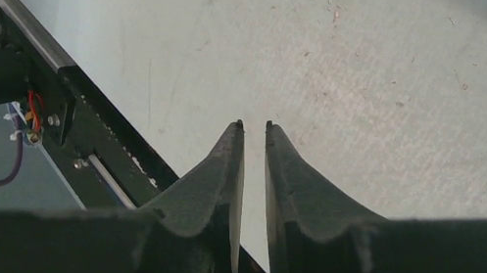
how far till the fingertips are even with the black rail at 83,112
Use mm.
168 mm
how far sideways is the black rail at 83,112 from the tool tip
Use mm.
178 mm to the left
